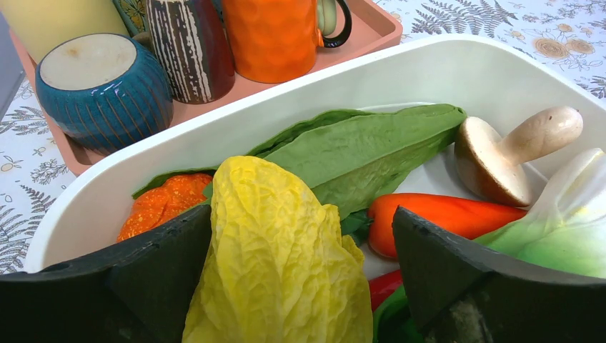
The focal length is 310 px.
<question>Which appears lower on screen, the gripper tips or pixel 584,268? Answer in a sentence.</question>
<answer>In the picture, pixel 584,268 appears lower than the gripper tips.</answer>
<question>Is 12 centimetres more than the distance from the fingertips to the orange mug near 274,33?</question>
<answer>No</answer>
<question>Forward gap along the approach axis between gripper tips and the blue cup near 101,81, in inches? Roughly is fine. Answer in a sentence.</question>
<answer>The forward offset of the blue cup near 101,81 from the gripper's fingertips along the approach axis is 4 inches.</answer>
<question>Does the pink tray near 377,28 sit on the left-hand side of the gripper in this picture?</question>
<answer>No</answer>
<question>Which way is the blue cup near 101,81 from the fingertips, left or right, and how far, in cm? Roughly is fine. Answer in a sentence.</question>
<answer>I need to move sideways to line up with the blue cup near 101,81, and the move is 13 centimetres left.</answer>
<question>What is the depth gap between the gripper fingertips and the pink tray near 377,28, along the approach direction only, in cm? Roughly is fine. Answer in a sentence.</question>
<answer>In the pointing direction, the distance still to close between the jaws and the pink tray near 377,28 is 26 centimetres.</answer>
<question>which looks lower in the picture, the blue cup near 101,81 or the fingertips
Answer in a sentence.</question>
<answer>The fingertips are lower in the picture.</answer>
